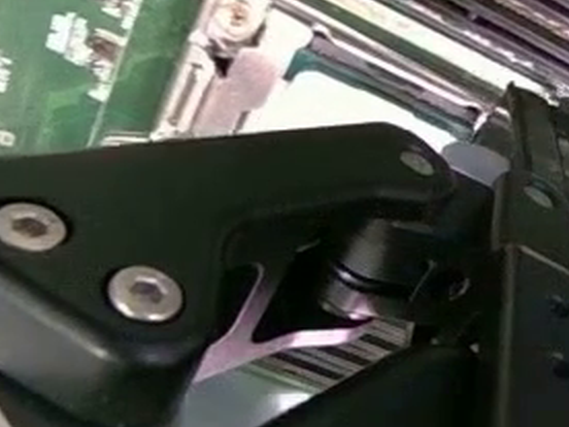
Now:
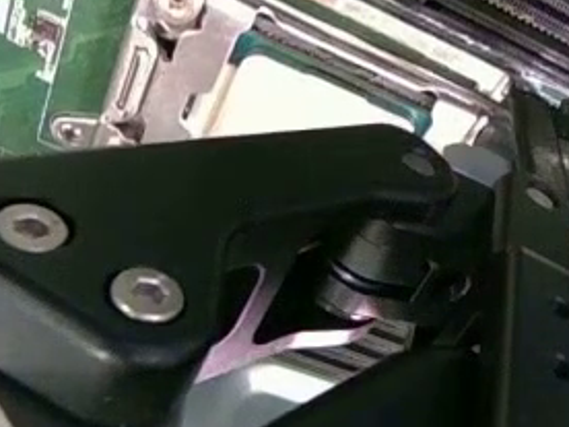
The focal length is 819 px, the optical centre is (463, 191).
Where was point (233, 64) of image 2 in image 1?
[287, 81]
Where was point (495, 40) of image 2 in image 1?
[538, 56]
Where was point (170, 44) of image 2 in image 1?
[225, 61]
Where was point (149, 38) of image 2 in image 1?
[206, 55]
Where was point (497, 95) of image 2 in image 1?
hidden
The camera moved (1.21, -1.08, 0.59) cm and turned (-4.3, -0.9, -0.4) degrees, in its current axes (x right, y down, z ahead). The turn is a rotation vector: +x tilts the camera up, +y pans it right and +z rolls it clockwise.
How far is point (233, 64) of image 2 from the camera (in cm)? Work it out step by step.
Same point in image 1: (287, 81)
Lens distortion: small
Without the rotation = (287, 81) rotated by (4.3, 0.9, 0.4) degrees = (299, 17)
Disparity in x = 299 − 233 = 66 px
Pixels from centre = 299 − 463 = -164 px
Depth = (focal length × move right − pixels from centre × move ahead) / disparity = (819 × 1.21 − (-164) × 0.59) / 66 = (990.99 − (-96.76)) / 66 = 1087.75 / 66 = 16.5 cm
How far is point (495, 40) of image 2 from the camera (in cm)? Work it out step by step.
Same point in image 1: (538, 56)
Lens distortion: small
Without the rotation = (538, 56) rotated by (4.3, 0.9, 0.4) degrees = (553, -8)
Disparity in x = 553 − 495 = 58 px
Pixels from centre = 553 − 463 = 90 px
Depth = (focal length × move right − pixels from centre × move ahead) / disparity = (819 × 1.21 − 90 × 0.59) / 58 = (990.99 − 53.1) / 58 = 937.89 / 58 = 16.2 cm
